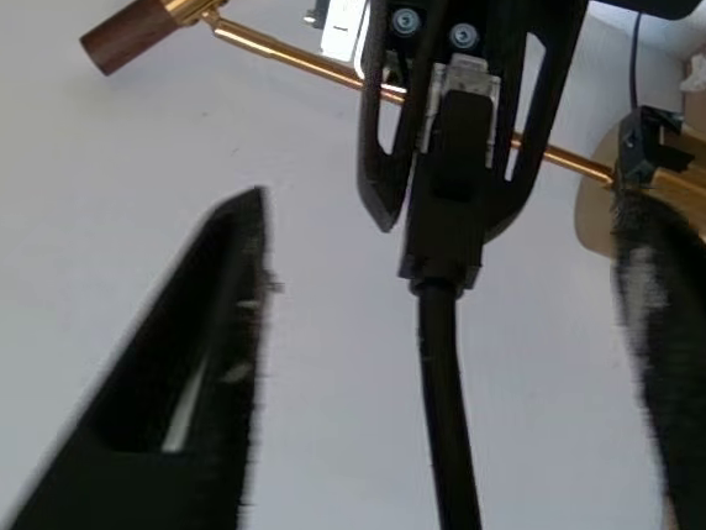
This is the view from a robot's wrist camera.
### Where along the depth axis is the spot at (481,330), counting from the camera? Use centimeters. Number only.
60.8

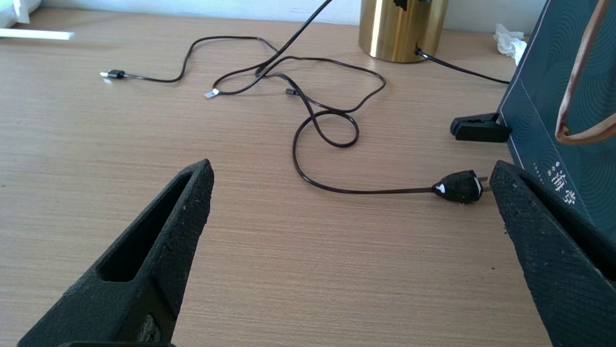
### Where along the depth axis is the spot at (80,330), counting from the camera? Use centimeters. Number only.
6.5

